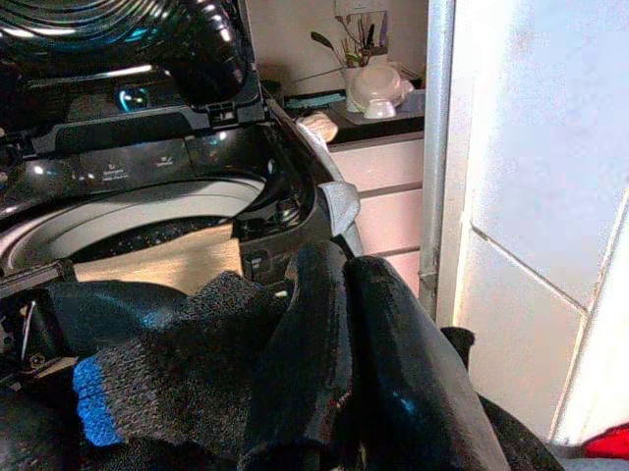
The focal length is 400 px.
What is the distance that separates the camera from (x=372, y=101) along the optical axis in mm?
1051

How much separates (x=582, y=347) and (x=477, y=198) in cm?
12.0

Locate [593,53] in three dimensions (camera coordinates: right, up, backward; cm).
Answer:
(13.3, 8.4, -19.0)

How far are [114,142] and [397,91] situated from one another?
2.345 feet

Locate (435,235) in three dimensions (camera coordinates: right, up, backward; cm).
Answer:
(10.9, -0.6, -35.9)

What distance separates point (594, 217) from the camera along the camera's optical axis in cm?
21.0

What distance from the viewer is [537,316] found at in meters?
0.270

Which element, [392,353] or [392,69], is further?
[392,69]

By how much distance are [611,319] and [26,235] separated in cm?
67.8

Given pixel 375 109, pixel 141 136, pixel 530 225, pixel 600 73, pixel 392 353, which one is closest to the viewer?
pixel 392 353

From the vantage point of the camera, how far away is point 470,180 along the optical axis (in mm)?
301

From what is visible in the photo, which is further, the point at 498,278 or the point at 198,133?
the point at 198,133

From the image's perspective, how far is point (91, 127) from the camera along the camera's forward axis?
2.130 feet

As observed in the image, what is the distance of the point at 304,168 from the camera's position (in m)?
0.477

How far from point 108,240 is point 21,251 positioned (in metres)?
0.176

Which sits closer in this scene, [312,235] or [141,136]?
[312,235]

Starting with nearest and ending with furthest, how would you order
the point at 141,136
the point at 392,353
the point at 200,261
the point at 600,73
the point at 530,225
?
the point at 392,353 → the point at 600,73 → the point at 530,225 → the point at 200,261 → the point at 141,136

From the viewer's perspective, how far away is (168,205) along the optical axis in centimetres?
79.7

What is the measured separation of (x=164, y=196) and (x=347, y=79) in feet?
2.103

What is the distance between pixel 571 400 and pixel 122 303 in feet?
0.915

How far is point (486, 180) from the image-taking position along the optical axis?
0.288 m

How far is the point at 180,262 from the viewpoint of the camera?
1.221 ft

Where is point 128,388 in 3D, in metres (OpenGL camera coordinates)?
(-0.038, -0.032, -0.080)
